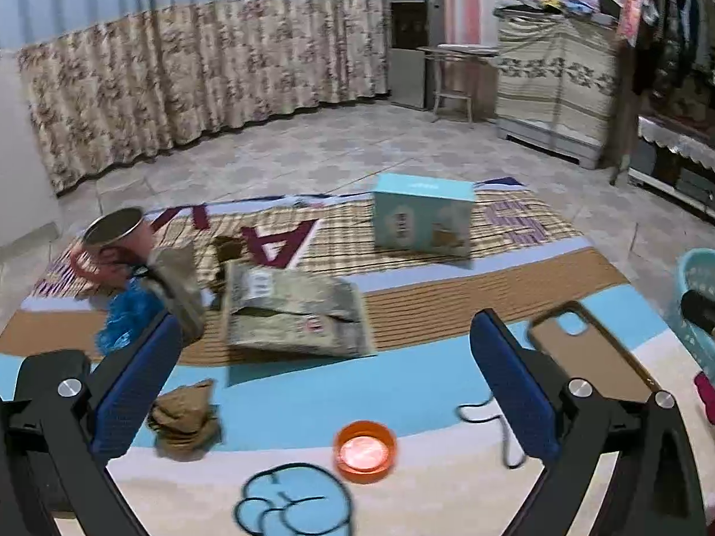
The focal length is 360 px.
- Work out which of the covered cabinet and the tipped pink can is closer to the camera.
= tipped pink can
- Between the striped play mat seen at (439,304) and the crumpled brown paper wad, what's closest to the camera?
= crumpled brown paper wad
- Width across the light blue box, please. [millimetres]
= 106
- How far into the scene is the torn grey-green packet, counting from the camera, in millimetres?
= 280
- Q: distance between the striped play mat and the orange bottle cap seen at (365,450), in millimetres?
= 156
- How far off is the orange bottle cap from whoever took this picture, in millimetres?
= 192
